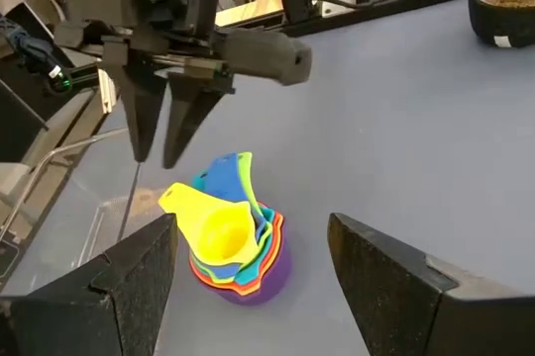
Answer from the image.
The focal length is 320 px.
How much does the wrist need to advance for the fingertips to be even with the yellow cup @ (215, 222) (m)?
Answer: 0.141
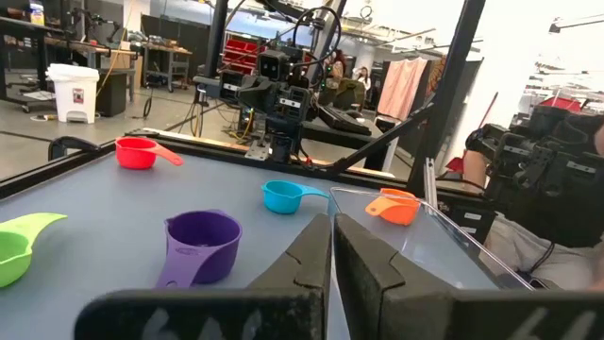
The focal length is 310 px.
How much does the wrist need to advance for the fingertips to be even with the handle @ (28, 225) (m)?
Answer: 0.191
